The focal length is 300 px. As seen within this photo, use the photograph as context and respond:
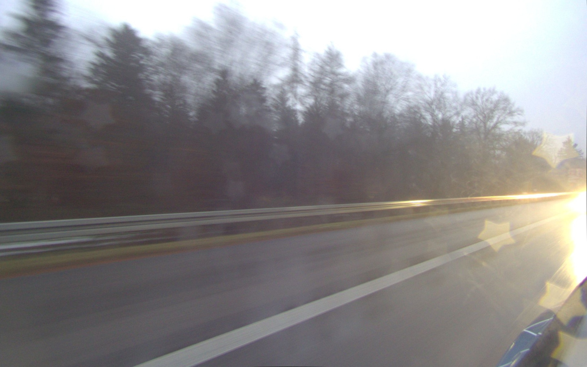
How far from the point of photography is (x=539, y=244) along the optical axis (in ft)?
25.1

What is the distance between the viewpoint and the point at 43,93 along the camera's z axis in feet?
28.8

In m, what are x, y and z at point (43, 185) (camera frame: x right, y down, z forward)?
(-7.77, 0.16, 9.58)

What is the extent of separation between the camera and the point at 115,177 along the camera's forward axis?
9.50 m

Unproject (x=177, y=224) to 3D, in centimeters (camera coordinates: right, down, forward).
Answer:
(-252, 97, 681)

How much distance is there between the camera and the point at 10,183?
7.97 m

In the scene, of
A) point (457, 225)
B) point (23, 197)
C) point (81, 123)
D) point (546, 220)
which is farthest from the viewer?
point (546, 220)

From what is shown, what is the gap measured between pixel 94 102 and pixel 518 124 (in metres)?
72.2

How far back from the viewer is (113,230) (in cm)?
597

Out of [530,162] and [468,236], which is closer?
[468,236]

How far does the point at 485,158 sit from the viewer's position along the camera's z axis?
64.5m

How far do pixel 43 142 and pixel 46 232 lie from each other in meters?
4.42

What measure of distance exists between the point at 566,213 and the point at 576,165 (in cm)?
6356

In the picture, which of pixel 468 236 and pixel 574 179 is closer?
pixel 468 236

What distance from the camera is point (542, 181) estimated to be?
55664mm

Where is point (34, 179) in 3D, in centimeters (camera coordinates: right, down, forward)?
(-756, 0, 898)

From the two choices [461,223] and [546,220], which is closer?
[461,223]

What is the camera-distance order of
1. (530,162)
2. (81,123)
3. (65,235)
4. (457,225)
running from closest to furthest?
(65,235) → (81,123) → (457,225) → (530,162)

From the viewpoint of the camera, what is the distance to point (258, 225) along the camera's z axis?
14.3m

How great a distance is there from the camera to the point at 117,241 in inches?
438

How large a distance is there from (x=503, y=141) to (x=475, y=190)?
36029 millimetres

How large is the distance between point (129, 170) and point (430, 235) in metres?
10.1

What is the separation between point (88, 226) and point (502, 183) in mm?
46290
